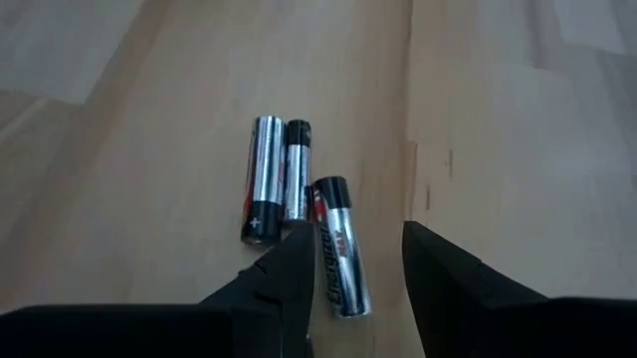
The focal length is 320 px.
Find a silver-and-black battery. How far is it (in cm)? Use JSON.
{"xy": [337, 245], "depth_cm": 11.1}
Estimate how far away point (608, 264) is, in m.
0.133
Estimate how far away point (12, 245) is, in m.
0.108
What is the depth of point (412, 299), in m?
0.092
